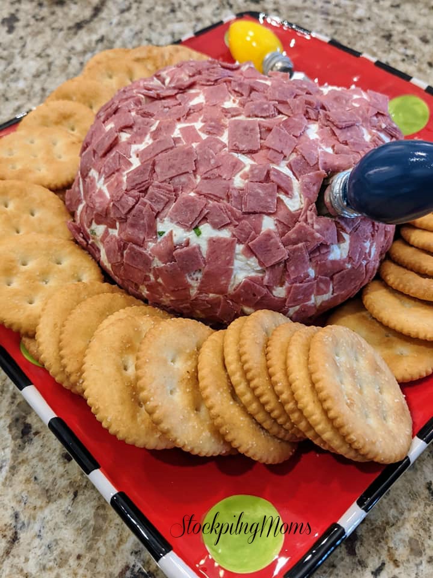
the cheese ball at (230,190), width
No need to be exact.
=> 12 cm
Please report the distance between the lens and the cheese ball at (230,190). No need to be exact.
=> 28 cm
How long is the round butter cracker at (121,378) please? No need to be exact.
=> 5 cm
